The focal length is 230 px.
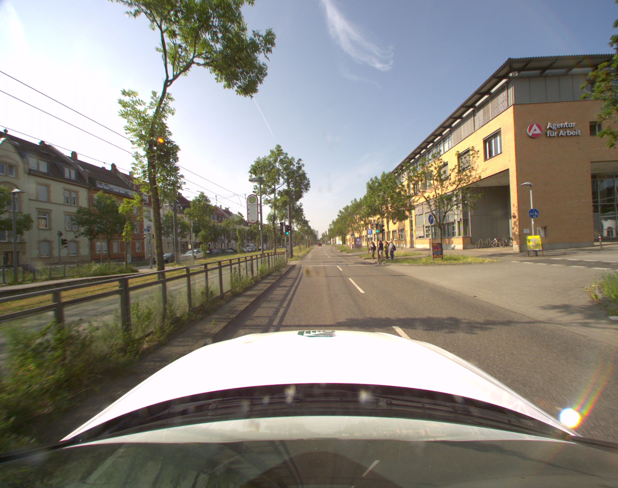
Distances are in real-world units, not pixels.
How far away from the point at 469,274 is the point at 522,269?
222 cm

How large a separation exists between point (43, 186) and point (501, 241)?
54.0 m

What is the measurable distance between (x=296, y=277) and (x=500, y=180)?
74.6 feet

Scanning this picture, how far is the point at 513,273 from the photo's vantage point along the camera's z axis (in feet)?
29.3

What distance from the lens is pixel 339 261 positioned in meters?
19.9

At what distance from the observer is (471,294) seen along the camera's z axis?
6.69 m

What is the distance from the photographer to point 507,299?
5900 mm

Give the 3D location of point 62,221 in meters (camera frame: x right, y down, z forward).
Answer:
(-34.38, -2.85, 31.74)

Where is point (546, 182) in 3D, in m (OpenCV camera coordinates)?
(17.57, -4.46, 17.43)

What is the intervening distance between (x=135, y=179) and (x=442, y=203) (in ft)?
51.6

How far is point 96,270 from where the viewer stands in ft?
48.0

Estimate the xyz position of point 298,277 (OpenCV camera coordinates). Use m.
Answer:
(-0.67, 1.61, 10.75)

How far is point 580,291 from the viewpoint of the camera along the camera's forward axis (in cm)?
594

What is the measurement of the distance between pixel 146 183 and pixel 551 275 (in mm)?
12313

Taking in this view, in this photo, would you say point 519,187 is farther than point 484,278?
Yes

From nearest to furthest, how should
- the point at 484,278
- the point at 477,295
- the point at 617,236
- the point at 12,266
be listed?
the point at 477,295, the point at 484,278, the point at 12,266, the point at 617,236

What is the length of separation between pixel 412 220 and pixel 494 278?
103 ft

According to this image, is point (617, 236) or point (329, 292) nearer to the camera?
point (329, 292)

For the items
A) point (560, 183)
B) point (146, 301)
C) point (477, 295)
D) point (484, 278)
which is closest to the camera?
point (146, 301)

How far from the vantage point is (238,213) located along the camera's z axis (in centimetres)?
4185

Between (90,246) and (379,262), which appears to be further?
(90,246)

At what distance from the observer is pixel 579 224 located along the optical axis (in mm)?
17391

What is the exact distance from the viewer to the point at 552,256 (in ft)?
43.6
